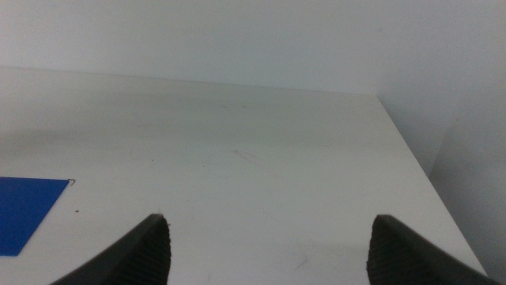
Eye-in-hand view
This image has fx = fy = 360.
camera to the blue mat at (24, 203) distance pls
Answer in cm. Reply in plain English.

The distance from the camera to the blue mat at (24, 203) is 35.1 cm.

